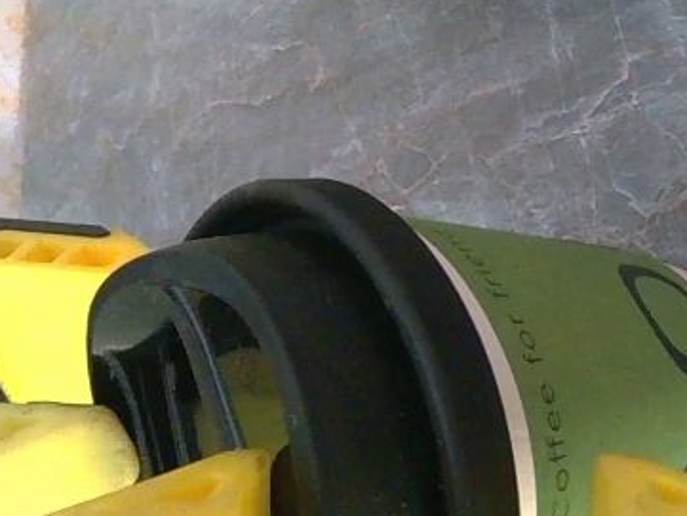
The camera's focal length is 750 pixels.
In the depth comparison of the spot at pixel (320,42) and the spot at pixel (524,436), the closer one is the spot at pixel (524,436).
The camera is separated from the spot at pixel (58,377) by 185 millimeters.
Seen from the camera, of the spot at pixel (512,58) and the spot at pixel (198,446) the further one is the spot at pixel (512,58).
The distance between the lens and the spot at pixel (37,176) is 585 millimeters.
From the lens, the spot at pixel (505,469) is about 87 millimeters away.
